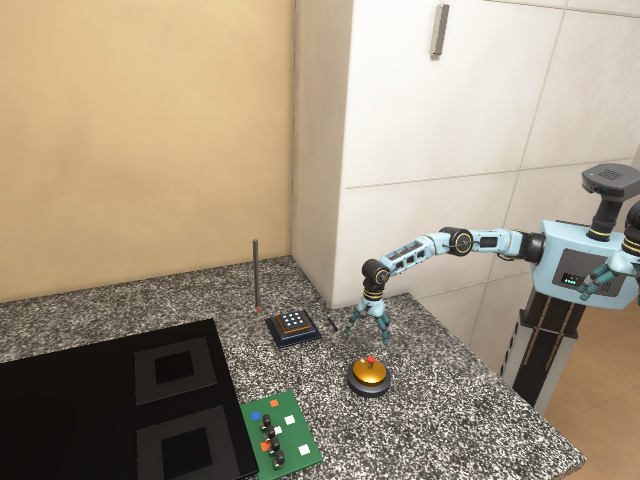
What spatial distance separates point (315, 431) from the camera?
115.6 cm

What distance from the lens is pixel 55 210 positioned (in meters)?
1.55

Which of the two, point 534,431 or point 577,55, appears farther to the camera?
point 577,55

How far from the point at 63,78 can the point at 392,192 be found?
1.25 meters

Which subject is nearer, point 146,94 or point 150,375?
point 150,375

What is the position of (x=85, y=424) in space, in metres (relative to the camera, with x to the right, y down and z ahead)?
(-0.670, 0.527, 1.121)

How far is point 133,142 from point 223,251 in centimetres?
63.3

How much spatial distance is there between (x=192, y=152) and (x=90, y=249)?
59.7 centimetres

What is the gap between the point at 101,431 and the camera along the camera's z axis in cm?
110.4

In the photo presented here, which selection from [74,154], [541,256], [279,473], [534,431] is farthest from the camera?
[74,154]

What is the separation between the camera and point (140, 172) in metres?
1.61

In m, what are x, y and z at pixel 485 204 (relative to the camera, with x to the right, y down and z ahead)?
(0.752, -0.161, 1.782)

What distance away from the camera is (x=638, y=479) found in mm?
2011

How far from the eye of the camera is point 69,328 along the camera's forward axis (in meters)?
1.50

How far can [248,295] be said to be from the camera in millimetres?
1748

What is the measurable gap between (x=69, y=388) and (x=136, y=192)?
77.9 centimetres

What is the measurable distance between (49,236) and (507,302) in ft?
7.42

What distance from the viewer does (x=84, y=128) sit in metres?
1.47

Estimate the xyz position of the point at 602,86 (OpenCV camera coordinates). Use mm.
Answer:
(1263, -686, 1754)

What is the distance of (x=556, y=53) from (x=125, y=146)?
1751 millimetres

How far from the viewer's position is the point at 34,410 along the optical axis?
1.15 m

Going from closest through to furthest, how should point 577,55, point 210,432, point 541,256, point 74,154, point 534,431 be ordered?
point 210,432, point 534,431, point 541,256, point 74,154, point 577,55
